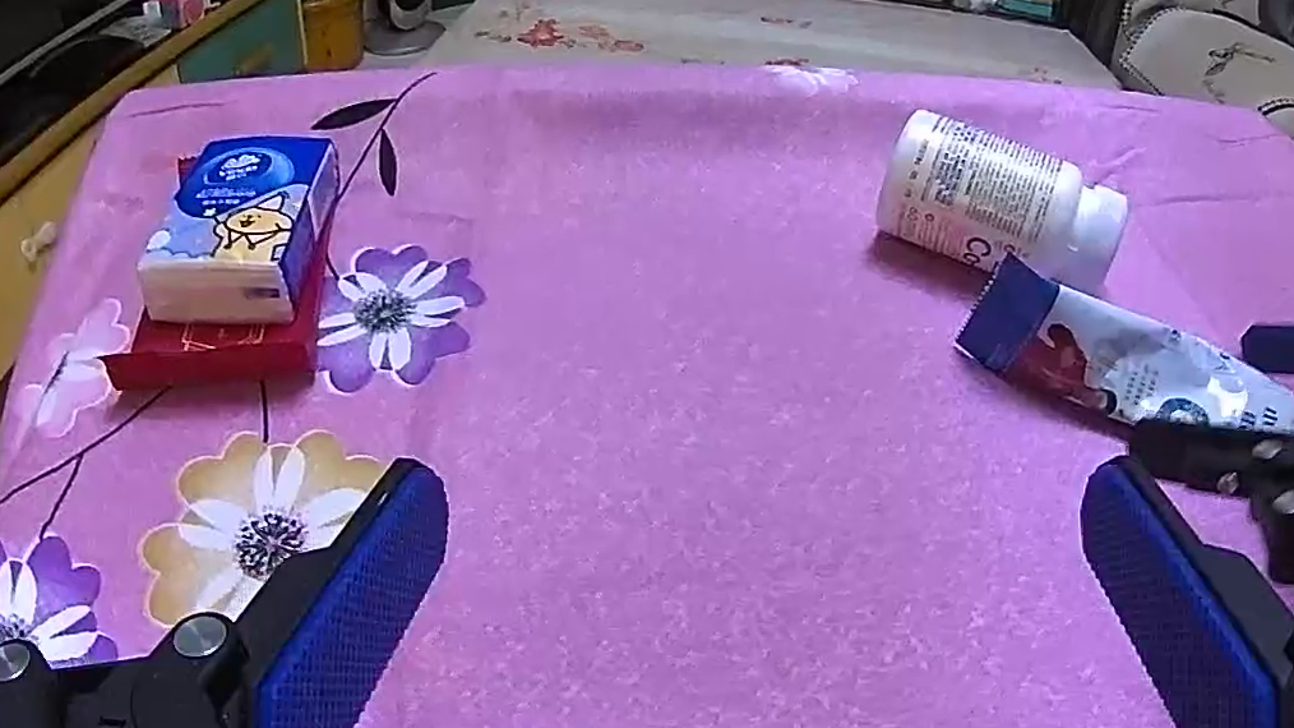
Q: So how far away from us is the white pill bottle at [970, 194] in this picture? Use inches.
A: 9.9 in
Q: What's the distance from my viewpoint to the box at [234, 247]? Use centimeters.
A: 19.2 cm
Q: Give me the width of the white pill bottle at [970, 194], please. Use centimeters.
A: 4.5 cm
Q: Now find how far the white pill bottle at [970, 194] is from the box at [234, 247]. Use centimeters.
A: 23.1 cm
